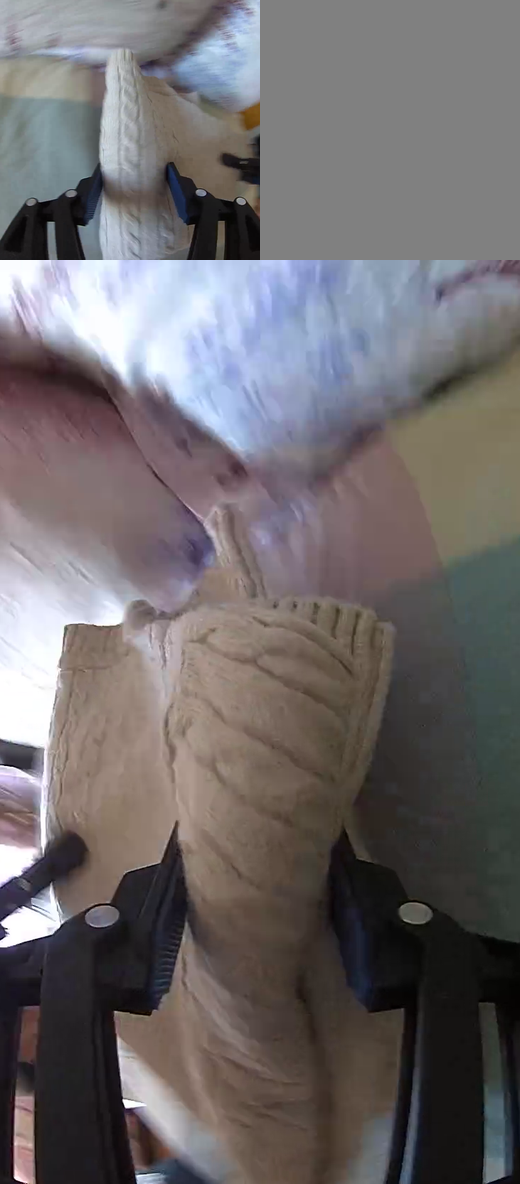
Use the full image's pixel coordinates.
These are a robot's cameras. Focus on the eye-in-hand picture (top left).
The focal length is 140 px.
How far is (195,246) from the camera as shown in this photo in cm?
3.9

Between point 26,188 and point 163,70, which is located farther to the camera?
point 163,70

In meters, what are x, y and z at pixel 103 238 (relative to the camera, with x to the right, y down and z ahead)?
(-0.025, 0.094, 0.096)

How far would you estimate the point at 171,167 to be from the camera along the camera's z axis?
10.8cm

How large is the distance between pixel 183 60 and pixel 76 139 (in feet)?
0.810

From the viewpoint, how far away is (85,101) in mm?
161

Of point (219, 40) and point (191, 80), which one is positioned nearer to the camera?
point (219, 40)

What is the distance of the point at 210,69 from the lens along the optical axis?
0.807 feet

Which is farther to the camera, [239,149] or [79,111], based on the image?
[239,149]

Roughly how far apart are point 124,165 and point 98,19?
0.505ft

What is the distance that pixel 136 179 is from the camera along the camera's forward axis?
0.101 meters

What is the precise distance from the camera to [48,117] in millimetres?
134

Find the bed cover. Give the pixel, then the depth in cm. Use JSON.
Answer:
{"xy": [21, 146], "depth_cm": 10.7}

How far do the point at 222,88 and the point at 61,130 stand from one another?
34.3cm

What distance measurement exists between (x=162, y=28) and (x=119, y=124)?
0.501 ft

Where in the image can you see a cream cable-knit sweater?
(132,128)

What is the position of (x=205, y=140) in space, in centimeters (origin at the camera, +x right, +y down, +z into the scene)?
(14.0, 1.9, 23.6)

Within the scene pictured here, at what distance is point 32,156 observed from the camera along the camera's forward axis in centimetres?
11.1

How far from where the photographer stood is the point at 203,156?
21.9 cm
